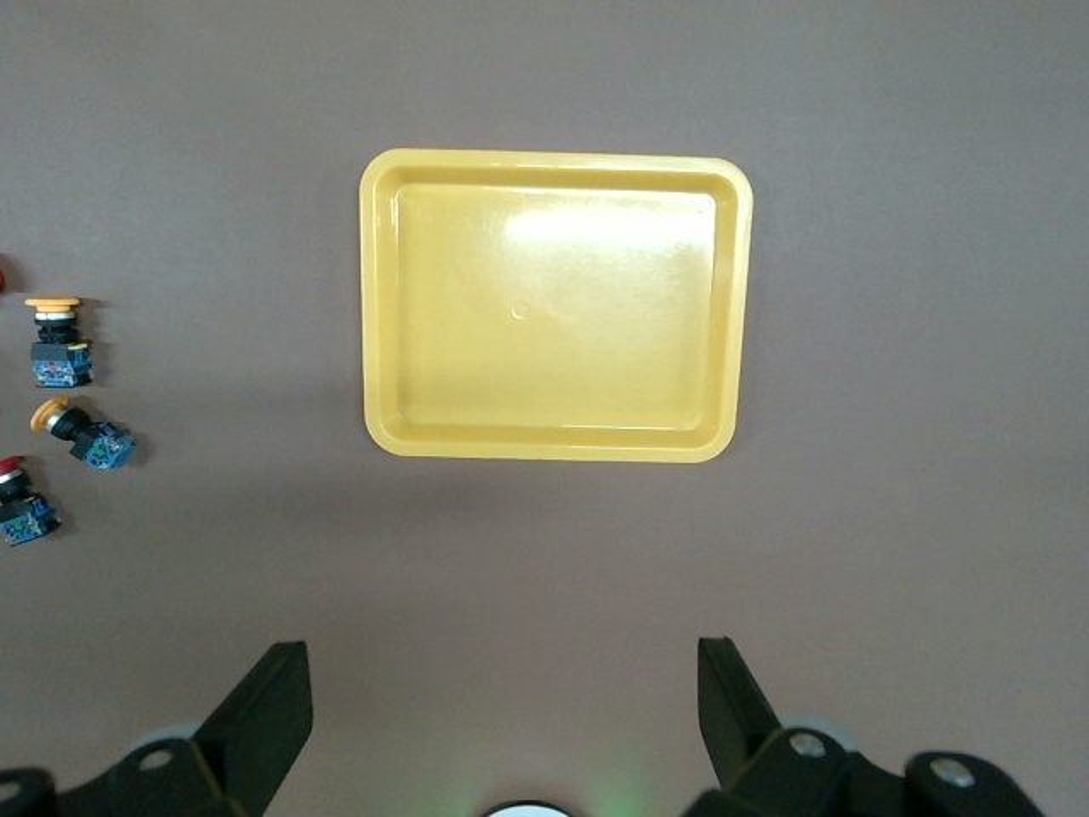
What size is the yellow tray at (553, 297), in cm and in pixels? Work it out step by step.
Real size ≈ 33.0 cm
Edges: (363, 301), (742, 311)
Apparent size = √((742 − 363)² + (311 − 301)²) = 379 px
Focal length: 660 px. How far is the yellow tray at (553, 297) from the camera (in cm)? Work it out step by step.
Depth = focal length × real size / apparent size = 660 × 33.0 / 379 = 57.5 cm
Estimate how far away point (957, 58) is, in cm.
55.7
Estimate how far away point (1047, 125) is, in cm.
56.7
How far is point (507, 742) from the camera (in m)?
0.68
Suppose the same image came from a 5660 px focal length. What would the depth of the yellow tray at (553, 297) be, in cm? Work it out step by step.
Depth = focal length × real size / apparent size = 5660 × 33.0 / 379 = 492.8 cm
